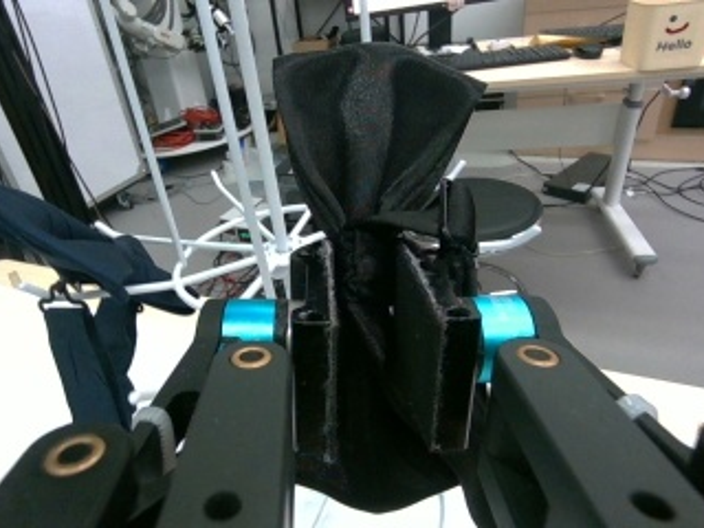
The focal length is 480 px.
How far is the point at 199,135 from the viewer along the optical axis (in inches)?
110.97

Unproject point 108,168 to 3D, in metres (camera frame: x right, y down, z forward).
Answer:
(-1.237, -0.488, 2.338)

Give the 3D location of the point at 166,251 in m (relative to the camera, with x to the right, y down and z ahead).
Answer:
(-0.793, -0.052, 1.983)

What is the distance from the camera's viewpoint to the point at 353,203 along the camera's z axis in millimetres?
96

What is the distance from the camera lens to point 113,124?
7.646ft

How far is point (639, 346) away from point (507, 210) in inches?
21.88

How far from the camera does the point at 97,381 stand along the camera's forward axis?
0.575 ft

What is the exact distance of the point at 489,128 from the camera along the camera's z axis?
1775 millimetres

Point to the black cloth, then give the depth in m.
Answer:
(377, 133), 0.098 m

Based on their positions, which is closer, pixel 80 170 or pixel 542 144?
pixel 542 144

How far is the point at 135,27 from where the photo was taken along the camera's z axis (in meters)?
2.403

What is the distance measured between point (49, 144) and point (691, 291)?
6.208 feet

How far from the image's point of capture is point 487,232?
3.450 feet

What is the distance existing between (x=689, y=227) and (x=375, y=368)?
2.072 m

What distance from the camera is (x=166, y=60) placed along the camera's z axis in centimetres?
272.8

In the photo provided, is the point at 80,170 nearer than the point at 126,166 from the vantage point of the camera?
Yes

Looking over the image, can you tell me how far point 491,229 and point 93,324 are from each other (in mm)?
971

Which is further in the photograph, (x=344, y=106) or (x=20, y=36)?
(x=20, y=36)

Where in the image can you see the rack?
[249, 133]
